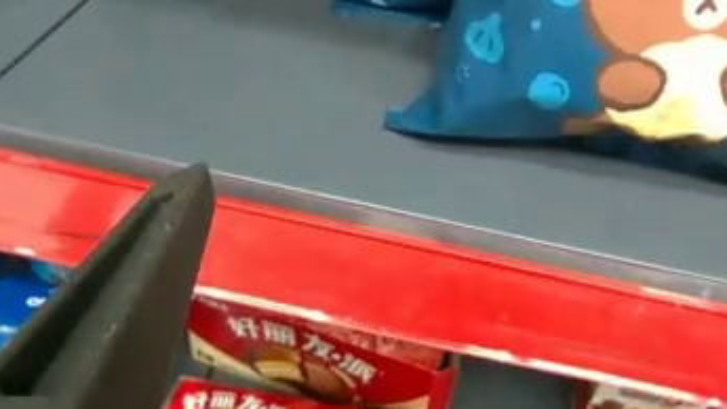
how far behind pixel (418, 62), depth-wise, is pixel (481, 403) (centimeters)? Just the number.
31.4
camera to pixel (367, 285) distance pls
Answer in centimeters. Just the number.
26.7
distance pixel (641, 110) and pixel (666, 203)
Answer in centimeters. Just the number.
4.9
